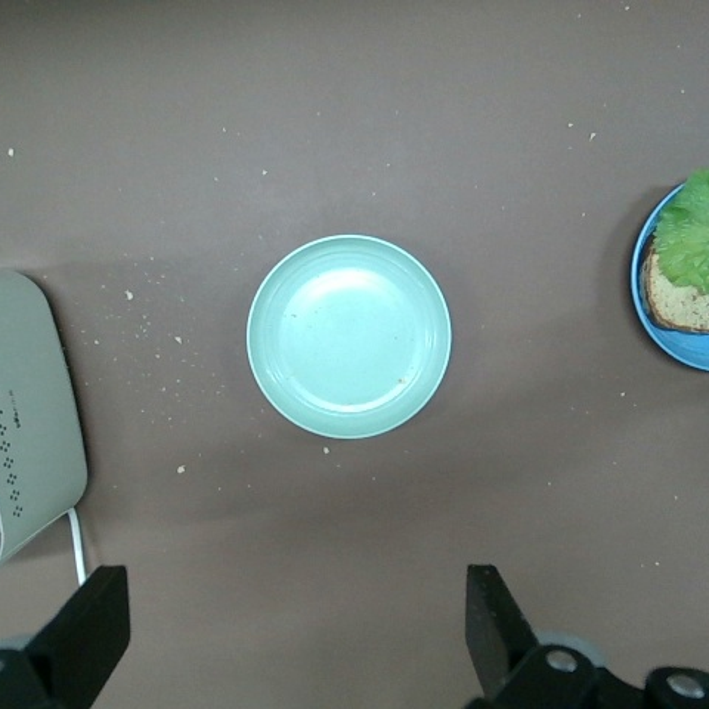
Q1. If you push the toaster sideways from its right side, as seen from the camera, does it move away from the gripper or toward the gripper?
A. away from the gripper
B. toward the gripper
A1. A. away from the gripper

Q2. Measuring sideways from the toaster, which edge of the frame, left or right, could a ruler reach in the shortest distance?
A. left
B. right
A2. A. left

